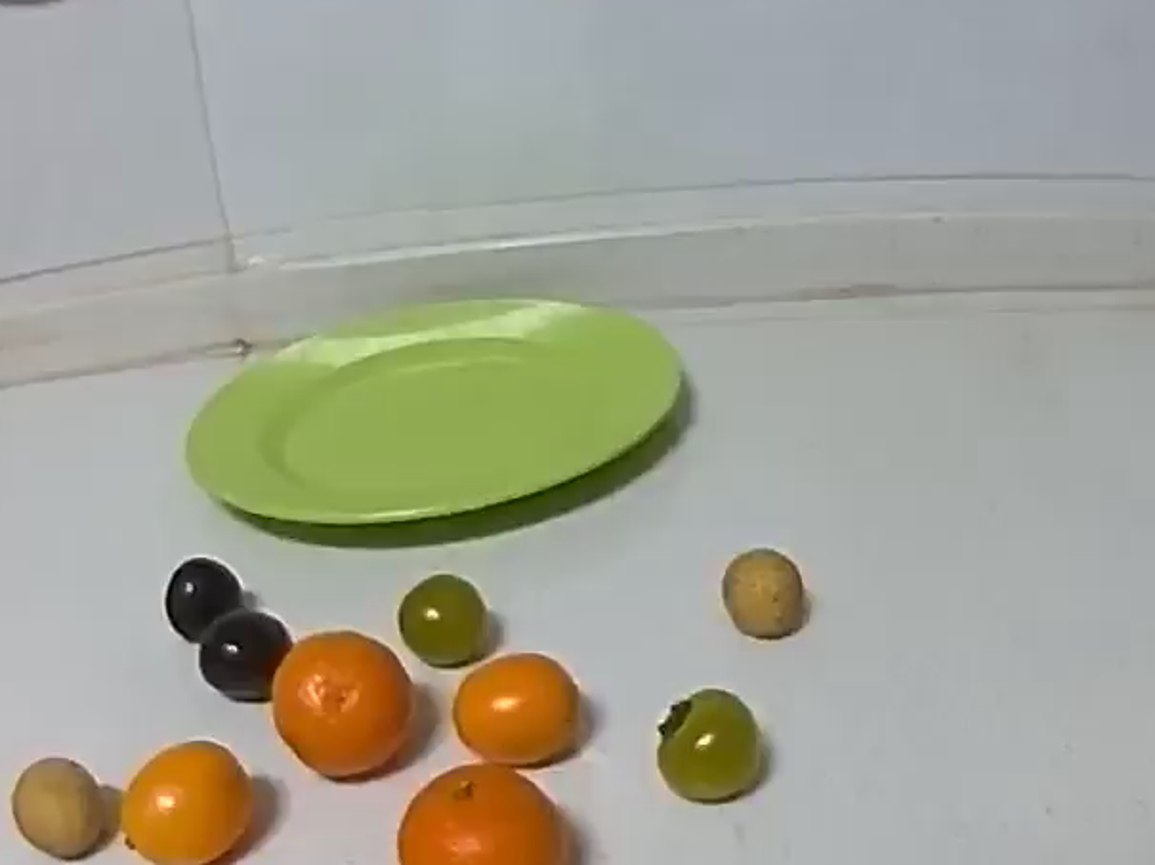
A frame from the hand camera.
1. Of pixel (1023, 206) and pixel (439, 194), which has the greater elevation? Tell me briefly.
It's pixel (439, 194).
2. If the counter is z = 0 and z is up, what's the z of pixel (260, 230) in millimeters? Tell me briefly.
It's 65 mm up.
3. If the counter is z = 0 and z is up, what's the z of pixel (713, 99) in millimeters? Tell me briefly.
Its height is 111 mm.
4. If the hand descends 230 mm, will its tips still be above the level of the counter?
no
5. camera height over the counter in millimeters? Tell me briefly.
The camera is at 219 mm.
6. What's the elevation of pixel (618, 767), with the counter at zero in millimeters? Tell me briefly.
Its height is 0 mm.
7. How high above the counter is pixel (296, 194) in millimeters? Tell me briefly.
It's 82 mm up.
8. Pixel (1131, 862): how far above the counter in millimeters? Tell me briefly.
It's 0 mm up.
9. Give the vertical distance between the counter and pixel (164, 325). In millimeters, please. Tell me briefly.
It's 21 mm up.
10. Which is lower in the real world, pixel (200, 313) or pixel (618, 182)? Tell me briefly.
Pixel (200, 313) is lower.
